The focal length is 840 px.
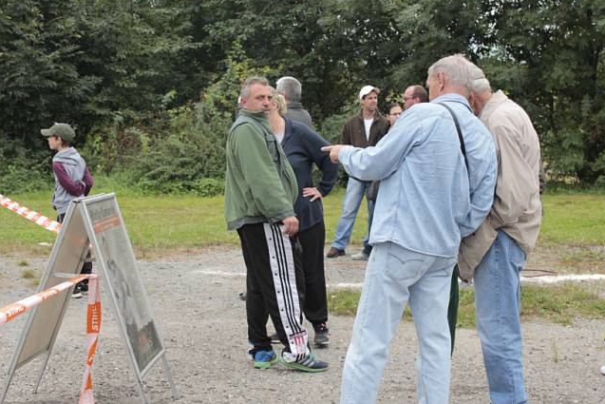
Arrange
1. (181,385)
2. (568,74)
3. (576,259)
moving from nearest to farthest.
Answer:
(181,385) < (576,259) < (568,74)

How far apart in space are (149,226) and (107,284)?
25.4 feet

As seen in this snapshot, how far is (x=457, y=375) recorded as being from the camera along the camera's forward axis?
18.3 feet

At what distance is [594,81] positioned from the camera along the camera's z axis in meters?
17.9

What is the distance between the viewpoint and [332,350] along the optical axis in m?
6.15

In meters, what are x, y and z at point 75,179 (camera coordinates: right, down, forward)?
(-2.07, -0.21, 7.66)

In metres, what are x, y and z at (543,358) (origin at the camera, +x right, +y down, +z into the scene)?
(1.70, 1.10, 5.95)

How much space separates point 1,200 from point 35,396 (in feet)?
12.1

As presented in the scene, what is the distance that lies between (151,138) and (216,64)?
4.62 m

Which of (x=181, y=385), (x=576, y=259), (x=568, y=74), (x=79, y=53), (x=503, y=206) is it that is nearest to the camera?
(x=503, y=206)

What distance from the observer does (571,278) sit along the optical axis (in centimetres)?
858

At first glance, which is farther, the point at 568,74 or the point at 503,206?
the point at 568,74

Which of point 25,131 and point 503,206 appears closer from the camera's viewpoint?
point 503,206

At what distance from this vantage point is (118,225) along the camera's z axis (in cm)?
504

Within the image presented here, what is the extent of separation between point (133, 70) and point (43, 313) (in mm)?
17642

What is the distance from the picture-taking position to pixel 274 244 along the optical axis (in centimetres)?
546

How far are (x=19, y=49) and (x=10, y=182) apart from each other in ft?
11.0

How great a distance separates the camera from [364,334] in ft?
13.3

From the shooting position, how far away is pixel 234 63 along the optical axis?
816 inches

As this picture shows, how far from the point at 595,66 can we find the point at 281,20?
793 centimetres

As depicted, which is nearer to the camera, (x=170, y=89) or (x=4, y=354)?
(x=4, y=354)

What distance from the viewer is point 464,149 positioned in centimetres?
414

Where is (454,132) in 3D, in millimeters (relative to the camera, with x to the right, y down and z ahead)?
(730, -333, 4050)
